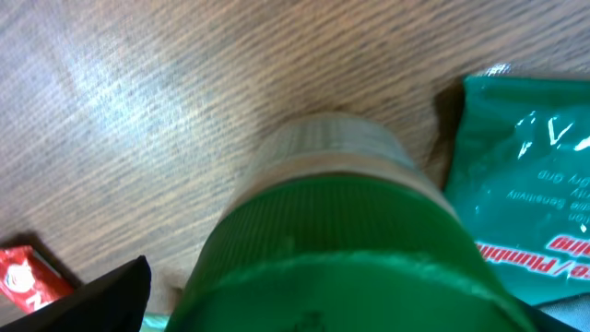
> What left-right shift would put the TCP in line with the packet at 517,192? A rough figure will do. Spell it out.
right by seventy-nine millimetres
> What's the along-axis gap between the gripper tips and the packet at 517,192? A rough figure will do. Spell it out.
nineteen millimetres
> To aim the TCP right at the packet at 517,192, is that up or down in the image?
up
